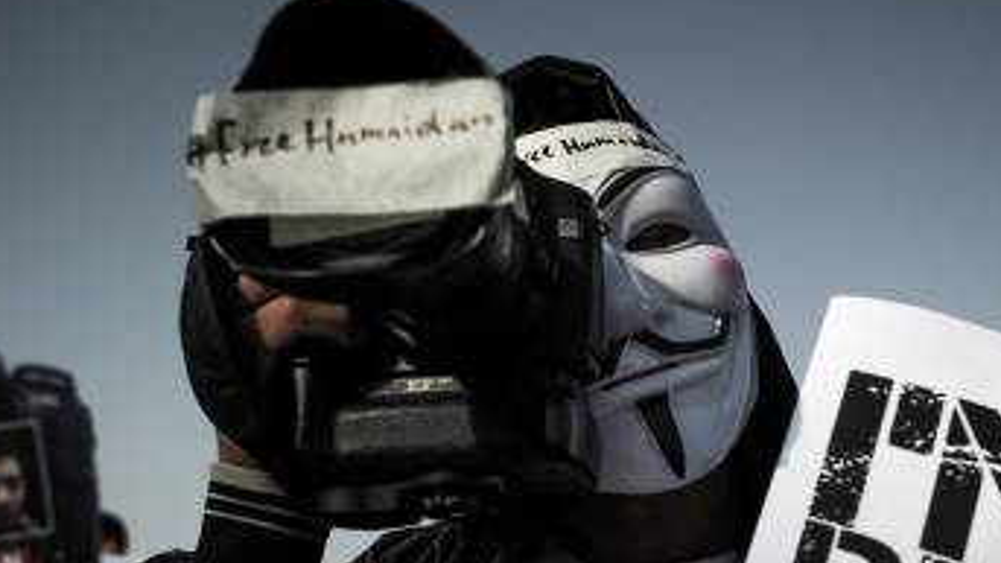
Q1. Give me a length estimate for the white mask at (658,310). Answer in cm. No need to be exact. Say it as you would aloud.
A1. nineteen centimetres

